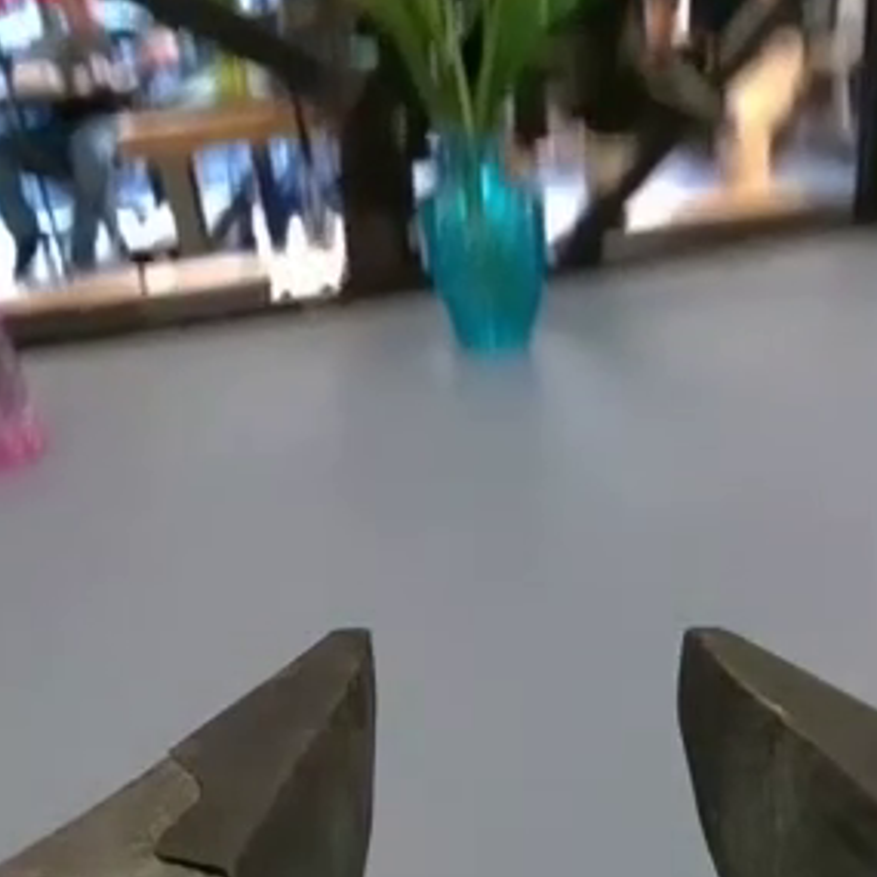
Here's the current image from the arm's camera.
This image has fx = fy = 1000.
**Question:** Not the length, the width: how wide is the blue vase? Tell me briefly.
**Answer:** 0.068 metres or so.

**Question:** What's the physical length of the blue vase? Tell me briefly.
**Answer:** Approximately 0.120 metres.

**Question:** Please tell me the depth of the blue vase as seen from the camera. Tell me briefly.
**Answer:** Close to 0.567 metres.

